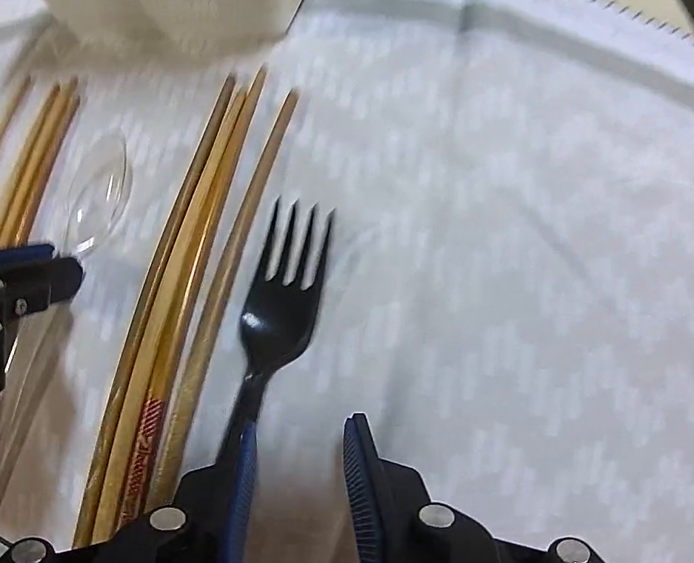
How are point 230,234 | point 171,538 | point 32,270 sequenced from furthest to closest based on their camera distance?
1. point 230,234
2. point 32,270
3. point 171,538

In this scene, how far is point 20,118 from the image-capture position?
0.618 ft

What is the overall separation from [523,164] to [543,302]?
56 mm

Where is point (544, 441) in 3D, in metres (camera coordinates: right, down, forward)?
(0.070, 0.053, 0.141)

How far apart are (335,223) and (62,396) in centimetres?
12.4

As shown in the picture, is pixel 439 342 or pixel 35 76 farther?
pixel 35 76

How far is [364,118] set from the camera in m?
0.177

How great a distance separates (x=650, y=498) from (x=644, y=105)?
0.180 meters

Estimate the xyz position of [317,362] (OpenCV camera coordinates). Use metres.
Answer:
(-0.010, 0.027, 0.150)

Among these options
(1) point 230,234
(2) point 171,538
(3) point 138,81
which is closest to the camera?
(2) point 171,538

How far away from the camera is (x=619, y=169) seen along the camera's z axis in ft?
0.561

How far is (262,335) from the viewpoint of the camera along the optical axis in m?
0.152

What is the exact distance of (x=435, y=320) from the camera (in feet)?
0.502

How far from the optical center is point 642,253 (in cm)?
16.0

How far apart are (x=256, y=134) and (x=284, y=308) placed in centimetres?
7.4

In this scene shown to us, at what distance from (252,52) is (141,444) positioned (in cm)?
17.4

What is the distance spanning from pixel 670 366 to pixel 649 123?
0.117 metres

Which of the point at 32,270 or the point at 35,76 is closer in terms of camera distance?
the point at 32,270

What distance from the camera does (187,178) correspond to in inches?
6.69

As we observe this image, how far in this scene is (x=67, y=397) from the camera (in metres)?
0.147

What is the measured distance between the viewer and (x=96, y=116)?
0.603 feet

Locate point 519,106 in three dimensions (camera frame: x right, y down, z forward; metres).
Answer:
(0.076, -0.076, 0.179)

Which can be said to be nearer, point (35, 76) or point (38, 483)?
point (38, 483)
